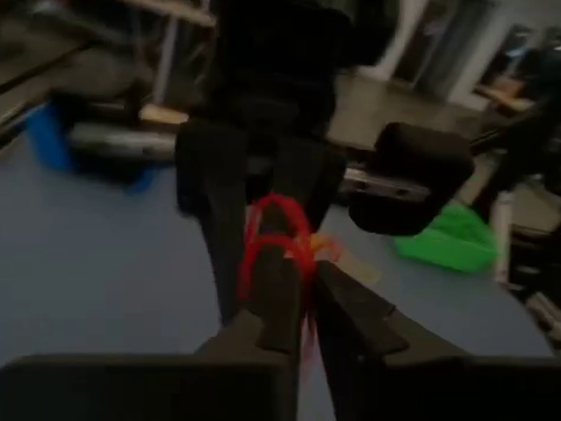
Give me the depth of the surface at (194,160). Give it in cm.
I'd say 15.3cm.
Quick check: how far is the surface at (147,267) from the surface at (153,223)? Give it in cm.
My estimate is 7.2cm.
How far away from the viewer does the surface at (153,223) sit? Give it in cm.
It's 42.8cm away.
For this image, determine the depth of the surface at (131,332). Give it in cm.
Looks like 30.6cm.
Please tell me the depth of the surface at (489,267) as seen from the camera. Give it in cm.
Its depth is about 62.3cm.
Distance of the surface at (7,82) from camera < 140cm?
No
